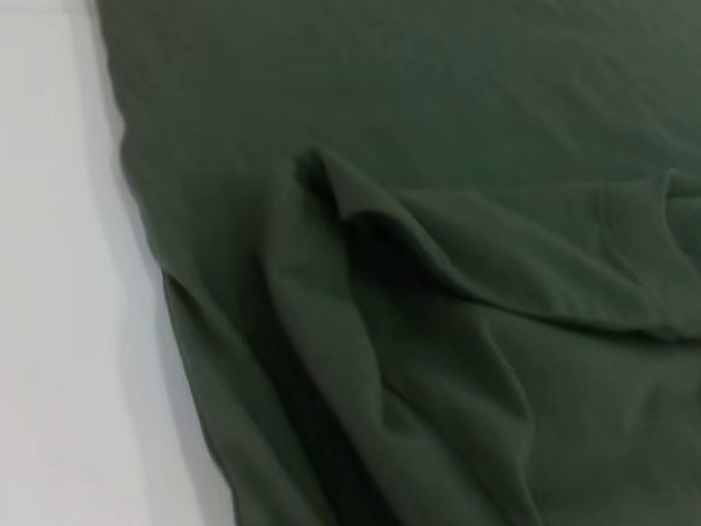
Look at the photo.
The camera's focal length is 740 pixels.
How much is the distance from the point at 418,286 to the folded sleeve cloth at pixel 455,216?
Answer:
45 mm
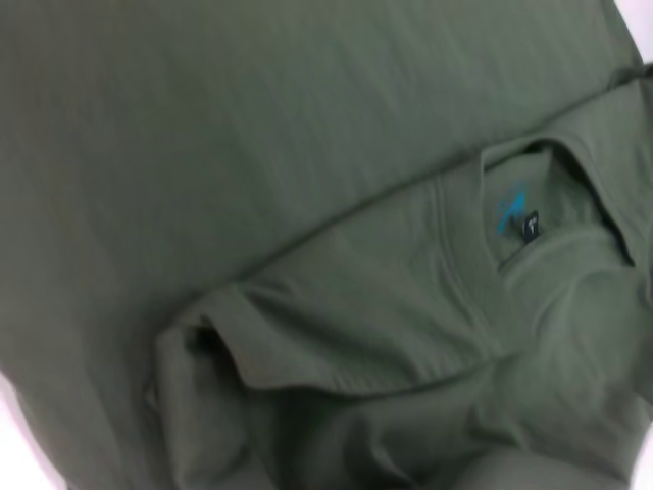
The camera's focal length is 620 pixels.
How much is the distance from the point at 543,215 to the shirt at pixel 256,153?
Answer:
197 mm
